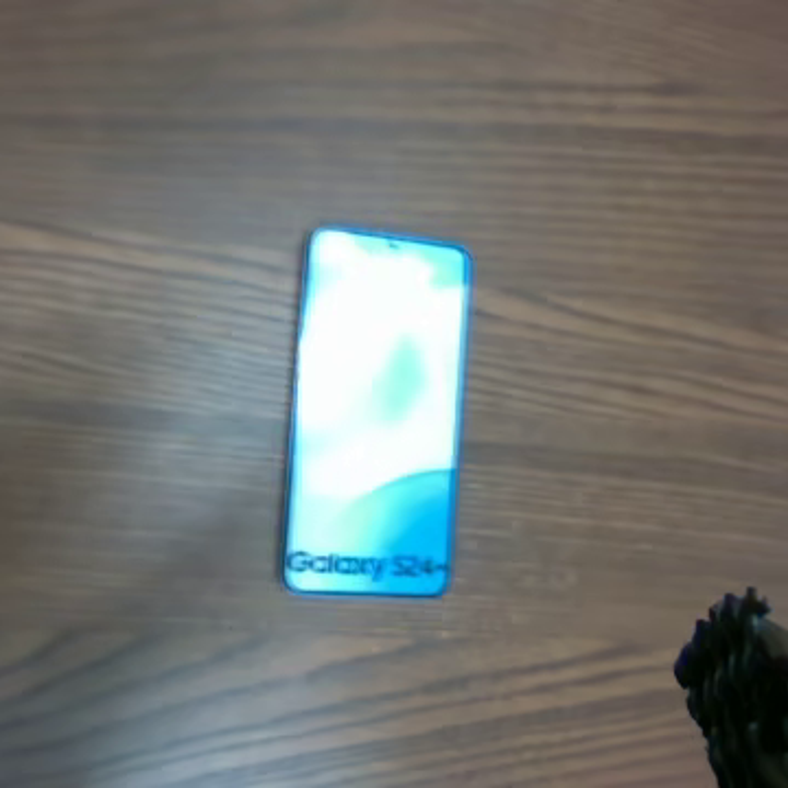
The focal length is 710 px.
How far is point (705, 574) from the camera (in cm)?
35.4
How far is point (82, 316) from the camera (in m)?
0.291
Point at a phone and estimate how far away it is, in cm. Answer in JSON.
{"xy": [386, 283], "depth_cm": 31.4}
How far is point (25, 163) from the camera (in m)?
0.289
